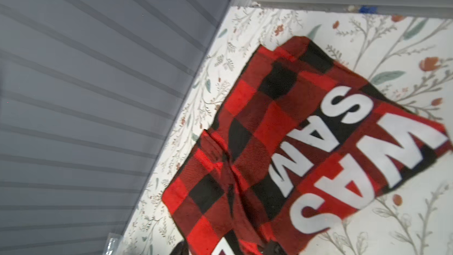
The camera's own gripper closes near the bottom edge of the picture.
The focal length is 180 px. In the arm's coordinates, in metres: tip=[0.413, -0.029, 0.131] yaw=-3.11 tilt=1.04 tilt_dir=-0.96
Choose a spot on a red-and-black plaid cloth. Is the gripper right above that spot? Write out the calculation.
Red-and-black plaid cloth: at (225, 200)
Spot straight below the gripper: (306, 238)
Error right in the picture ≈ -0.090 m
Error up in the picture ≈ 0.034 m
Picture right, in the arm's axes = (cos(yaw), sin(yaw)) = (cos(-3.11), sin(-3.11)) = (-1.000, -0.032)
Picture up, in the arm's axes = (-sin(yaw), cos(yaw)) = (0.032, -1.000)
Move = error right × picture right + error up × picture up = -0.090 × (-1.000, -0.032) + 0.034 × (0.032, -1.000) = (0.091, -0.031) m
Goal = tip + move = (0.413, -0.029) + (0.091, -0.031) = (0.504, -0.060) m
Distance to move = √(0.091² + (-0.031)²) = 0.096 m
Lined up (within 0.02 m)? 0.096 ≥ 0.02, so no
